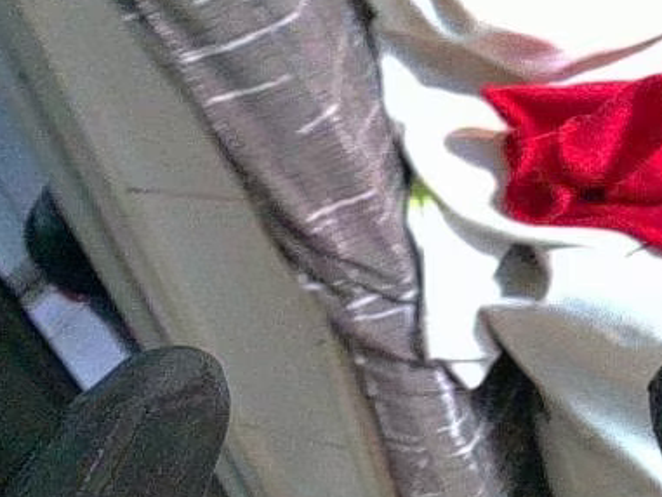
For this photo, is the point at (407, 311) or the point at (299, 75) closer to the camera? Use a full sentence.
In the comparison between the point at (407, 311) and the point at (299, 75), the closer to the camera is the point at (299, 75).
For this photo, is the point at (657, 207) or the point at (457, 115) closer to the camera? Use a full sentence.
In the comparison between the point at (657, 207) and the point at (457, 115), the closer to the camera is the point at (657, 207).
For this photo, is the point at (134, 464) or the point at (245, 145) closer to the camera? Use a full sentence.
In the comparison between the point at (134, 464) and the point at (245, 145), the closer to the camera is the point at (134, 464).
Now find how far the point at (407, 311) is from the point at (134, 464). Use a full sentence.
The real-world distance between the point at (134, 464) and the point at (407, 311) is approximately 212 mm.
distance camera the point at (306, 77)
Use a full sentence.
The image puts the point at (306, 77) at a depth of 234 mm.
